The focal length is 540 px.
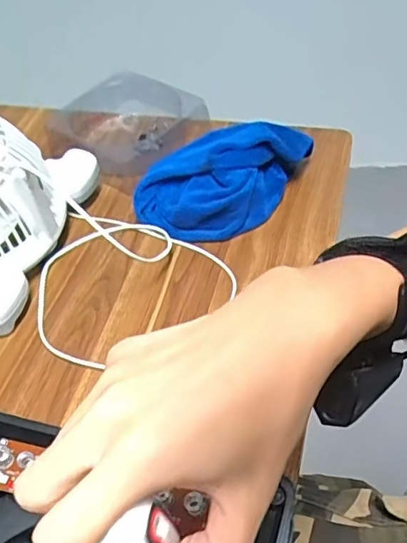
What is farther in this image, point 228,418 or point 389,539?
point 389,539

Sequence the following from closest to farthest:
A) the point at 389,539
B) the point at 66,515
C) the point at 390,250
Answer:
the point at 66,515
the point at 390,250
the point at 389,539

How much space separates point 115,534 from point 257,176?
0.519 m

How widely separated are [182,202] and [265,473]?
0.460m

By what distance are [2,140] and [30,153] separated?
0.053 meters

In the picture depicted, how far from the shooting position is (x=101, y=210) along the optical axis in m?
0.728

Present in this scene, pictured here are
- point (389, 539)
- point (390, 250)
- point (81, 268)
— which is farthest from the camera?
point (81, 268)

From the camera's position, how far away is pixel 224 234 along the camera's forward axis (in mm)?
654

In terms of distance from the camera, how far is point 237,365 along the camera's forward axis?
217 mm

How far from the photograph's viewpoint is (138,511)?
0.204 metres

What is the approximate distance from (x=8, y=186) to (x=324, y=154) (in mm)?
407

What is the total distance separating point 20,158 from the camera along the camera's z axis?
0.618 meters

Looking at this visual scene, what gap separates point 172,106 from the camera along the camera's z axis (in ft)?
2.778

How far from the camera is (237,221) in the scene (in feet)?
2.128

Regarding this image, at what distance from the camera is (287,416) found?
0.216m

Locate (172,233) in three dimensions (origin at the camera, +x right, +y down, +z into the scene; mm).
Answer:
(-35, -44, 655)

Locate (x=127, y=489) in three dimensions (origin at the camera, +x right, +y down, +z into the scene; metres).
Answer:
(-0.028, 0.081, 0.195)

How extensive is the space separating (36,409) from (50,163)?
0.309 metres

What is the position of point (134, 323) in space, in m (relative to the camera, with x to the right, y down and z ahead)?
(-0.073, 0.055, 0.576)

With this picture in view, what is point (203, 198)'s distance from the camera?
0.638 metres

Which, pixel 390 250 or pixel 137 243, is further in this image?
pixel 137 243

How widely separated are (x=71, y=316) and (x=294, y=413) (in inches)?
16.27

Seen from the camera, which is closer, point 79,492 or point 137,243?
point 79,492
